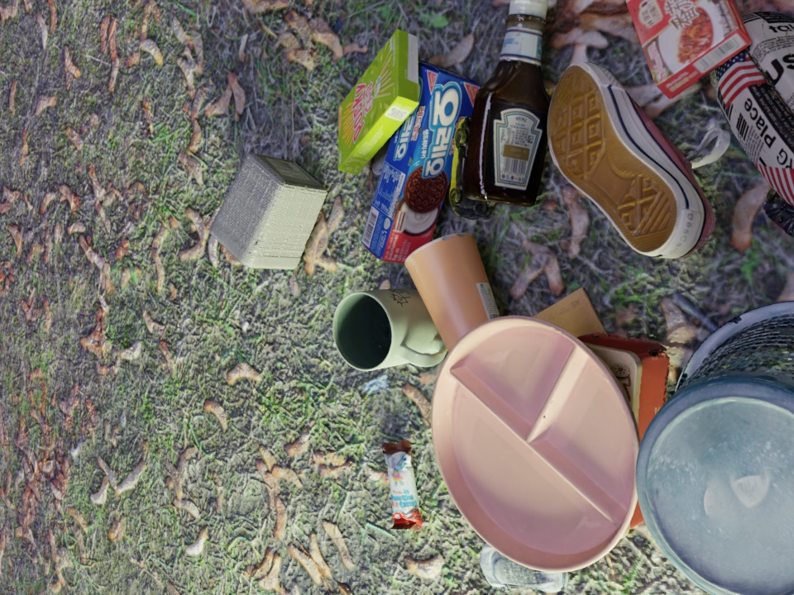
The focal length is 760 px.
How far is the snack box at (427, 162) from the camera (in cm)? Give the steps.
Edge pixels: (444, 69), (388, 261)
True size: about 21.1 cm
Size in the image = sqrt((444 - 388)^2 + (261 - 69)^2) = 200 px
Depth = focal length * true size / size in the image = 760 * 21.1 / 200 = 80.2 cm
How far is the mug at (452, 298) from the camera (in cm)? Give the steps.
Edge pixels: (433, 240), (477, 327)
True size: about 9.9 cm
Size in the image = sqrt((477 - 433)^2 + (327 - 240)^2) = 97 px
Depth = focal length * true size / size in the image = 760 * 9.9 / 97 = 77.6 cm
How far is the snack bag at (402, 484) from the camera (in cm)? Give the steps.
Edge pixels: (396, 442), (408, 528)
True size: about 10.1 cm
Size in the image = sqrt((408 - 396)^2 + (528 - 442)^2) = 87 px
Depth = focal length * true size / size in the image = 760 * 10.1 / 87 = 88.2 cm
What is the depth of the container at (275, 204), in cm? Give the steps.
Edge pixels: (295, 163), (244, 265)
True size: about 14.0 cm
Size in the image = sqrt((295 - 244)^2 + (265 - 163)^2) = 114 px
Depth = focal length * true size / size in the image = 760 * 14.0 / 114 = 93.3 cm
